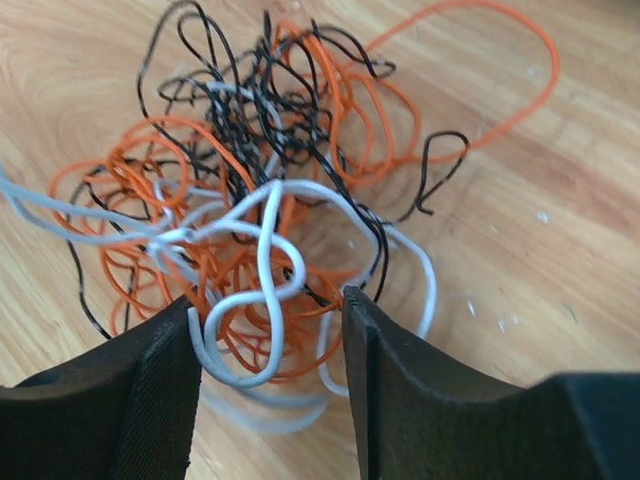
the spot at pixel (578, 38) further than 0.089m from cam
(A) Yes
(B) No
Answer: A
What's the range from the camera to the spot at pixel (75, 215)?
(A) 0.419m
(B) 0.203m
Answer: B
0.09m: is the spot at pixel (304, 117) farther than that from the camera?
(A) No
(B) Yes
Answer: B
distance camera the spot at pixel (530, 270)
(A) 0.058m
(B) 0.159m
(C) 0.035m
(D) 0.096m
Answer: B
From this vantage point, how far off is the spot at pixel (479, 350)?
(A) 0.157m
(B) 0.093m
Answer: A
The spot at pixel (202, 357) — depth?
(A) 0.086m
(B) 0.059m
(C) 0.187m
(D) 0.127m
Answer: D
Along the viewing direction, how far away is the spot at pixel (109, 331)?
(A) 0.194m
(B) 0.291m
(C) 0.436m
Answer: A
